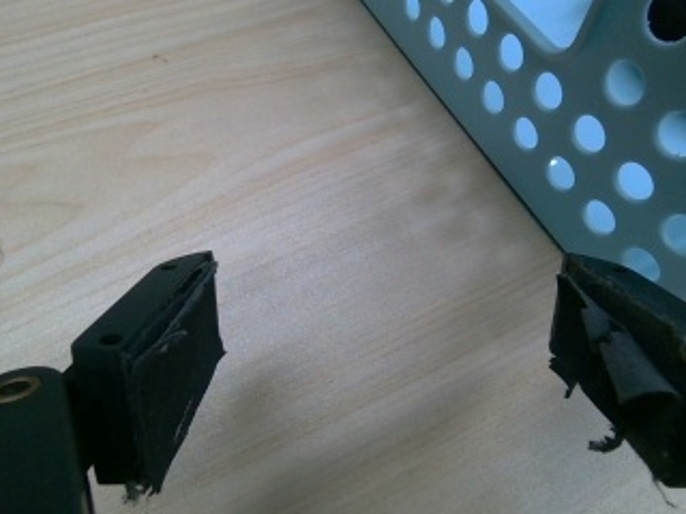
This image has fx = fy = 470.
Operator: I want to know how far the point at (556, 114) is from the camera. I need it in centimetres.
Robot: Roughly 12 centimetres from the viewpoint.
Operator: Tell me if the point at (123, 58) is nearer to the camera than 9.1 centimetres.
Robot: no
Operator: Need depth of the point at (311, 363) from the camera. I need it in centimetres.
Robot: That's 12 centimetres.
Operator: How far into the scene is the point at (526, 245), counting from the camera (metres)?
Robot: The depth is 0.14 metres.
